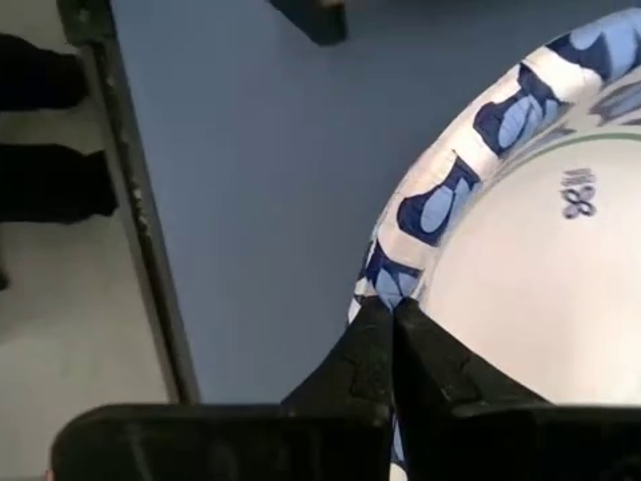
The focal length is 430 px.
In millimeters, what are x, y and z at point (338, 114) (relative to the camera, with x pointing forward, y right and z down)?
(164, 7, -48)

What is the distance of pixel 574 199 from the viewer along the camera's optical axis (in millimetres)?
131

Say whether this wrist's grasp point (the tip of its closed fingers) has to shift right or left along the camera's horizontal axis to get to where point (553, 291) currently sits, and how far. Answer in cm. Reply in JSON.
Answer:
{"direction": "right", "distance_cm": 6.3}

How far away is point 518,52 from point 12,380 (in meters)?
1.450

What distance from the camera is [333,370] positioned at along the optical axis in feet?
0.222

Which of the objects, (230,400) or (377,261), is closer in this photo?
(377,261)

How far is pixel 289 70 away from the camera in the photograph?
0.541ft

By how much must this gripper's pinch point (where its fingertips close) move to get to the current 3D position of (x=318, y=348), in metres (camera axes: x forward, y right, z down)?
(0.087, -0.018, 0.030)

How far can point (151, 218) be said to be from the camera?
197 mm

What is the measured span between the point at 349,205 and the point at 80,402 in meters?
1.237

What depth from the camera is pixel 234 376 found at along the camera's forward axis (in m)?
0.212

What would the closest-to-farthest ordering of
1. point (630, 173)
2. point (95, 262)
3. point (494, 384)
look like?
point (494, 384) < point (630, 173) < point (95, 262)

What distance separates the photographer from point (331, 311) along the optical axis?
7.45 inches

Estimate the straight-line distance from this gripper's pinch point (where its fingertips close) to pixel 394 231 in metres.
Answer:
0.022

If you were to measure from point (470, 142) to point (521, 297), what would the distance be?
0.069 m

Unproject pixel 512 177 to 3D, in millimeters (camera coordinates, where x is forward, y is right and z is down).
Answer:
(126, 58, -19)

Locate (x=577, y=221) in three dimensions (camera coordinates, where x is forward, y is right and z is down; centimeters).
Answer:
(13.4, 8.4, -0.6)

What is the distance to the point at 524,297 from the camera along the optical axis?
143 mm

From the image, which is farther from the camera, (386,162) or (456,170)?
(386,162)

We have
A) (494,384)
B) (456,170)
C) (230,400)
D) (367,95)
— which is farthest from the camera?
(230,400)

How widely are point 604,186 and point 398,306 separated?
84 mm

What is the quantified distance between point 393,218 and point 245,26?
10.8cm

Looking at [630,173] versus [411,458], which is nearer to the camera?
[411,458]

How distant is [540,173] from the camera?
127 millimetres

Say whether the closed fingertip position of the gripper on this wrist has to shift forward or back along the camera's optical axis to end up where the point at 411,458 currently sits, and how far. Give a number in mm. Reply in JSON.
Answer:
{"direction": "back", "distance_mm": 29}

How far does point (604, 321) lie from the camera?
0.477ft

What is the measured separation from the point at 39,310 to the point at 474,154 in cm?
126.9
